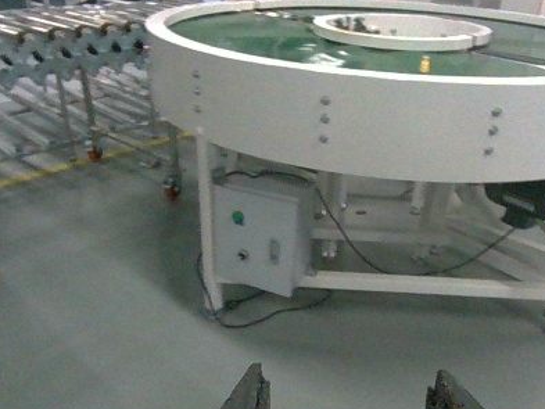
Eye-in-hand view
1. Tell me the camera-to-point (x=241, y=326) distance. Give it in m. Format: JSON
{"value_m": 1.80}
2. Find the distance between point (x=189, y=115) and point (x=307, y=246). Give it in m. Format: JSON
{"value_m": 0.52}
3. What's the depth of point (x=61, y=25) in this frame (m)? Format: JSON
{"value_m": 2.12}
